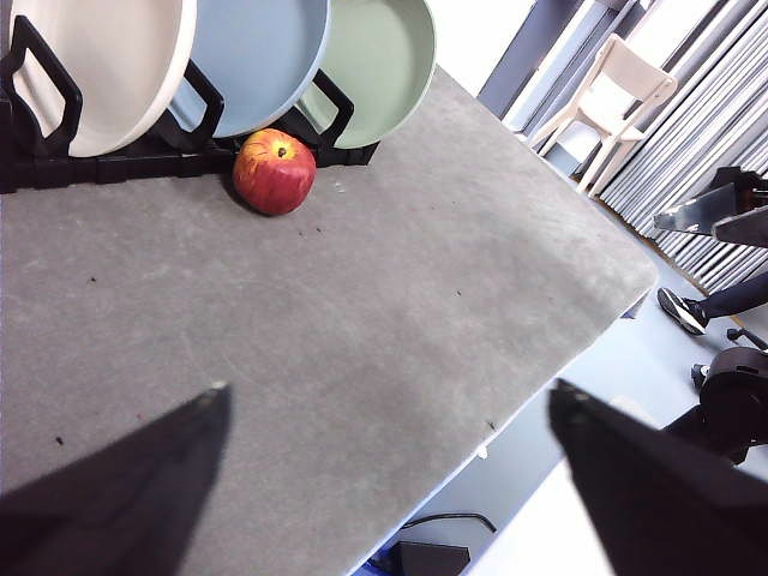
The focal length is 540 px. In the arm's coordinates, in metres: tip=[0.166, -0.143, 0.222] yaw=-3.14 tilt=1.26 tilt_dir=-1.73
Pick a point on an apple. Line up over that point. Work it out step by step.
Apple: at (276, 168)
Going straight down, the gripper lands: below the image
Offset right in the image ~ -0.034 m
Offset up in the image ~ 0.345 m
Image right, in the arm's axes = (cos(yaw), sin(yaw)) = (cos(-3.14), sin(-3.14)) = (-1.000, -0.002)
Image up, in the arm's axes = (-sin(yaw), cos(yaw)) = (0.002, -1.000)
Move = offset right * image right + offset up * image up = -0.034 * (-1.000, -0.002) + 0.345 * (0.002, -1.000) = (0.035, -0.345) m
New position = tip + move = (0.166, -0.143) + (0.035, -0.345) = (0.201, -0.488) m
Length of the move = sqrt(0.035**2 + (-0.345)**2) = 0.347 m
Lined up to begin with (within 0.02 m)? 0.347 >= 0.02, so no
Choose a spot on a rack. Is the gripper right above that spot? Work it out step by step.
Rack: at (36, 161)
Going straight down, the gripper lands: below the image
Offset right in the image ~ -0.195 m
Offset up in the image ~ 0.278 m
Image right, in the arm's axes = (cos(yaw), sin(yaw)) = (cos(-3.14), sin(-3.14)) = (-1.000, -0.002)
Image up, in the arm's axes = (-sin(yaw), cos(yaw)) = (0.002, -1.000)
Move = offset right * image right + offset up * image up = -0.195 * (-1.000, -0.002) + 0.278 * (0.002, -1.000) = (0.196, -0.278) m
New position = tip + move = (0.166, -0.143) + (0.196, -0.278) = (0.362, -0.421) m
Length of the move = sqrt(0.196**2 + (-0.278)**2) = 0.340 m
Lined up (within 0.02 m)? 0.340 >= 0.02, so no
